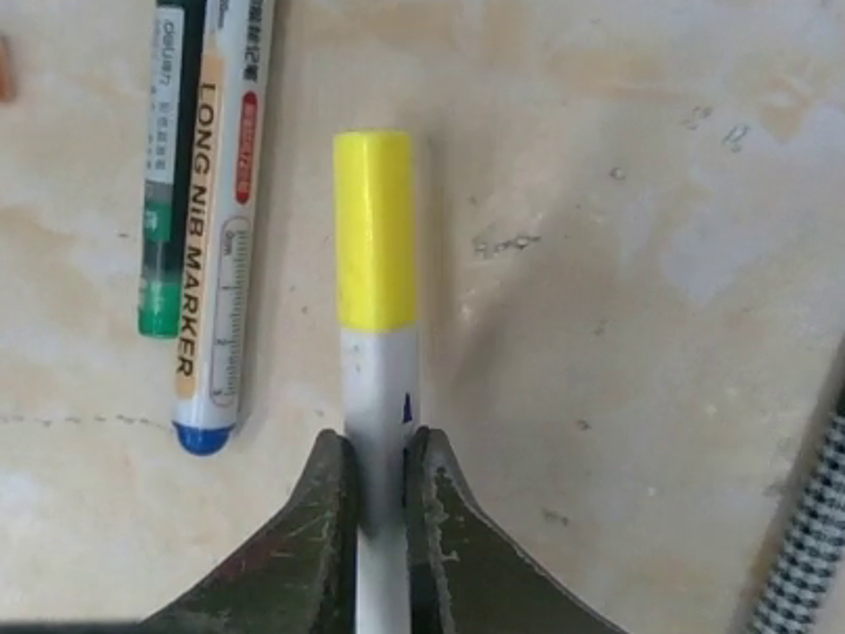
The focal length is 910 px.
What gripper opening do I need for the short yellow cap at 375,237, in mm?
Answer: 12 millimetres
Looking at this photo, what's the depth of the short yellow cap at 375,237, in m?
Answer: 0.138 metres
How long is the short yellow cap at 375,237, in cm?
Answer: 3.0 centimetres
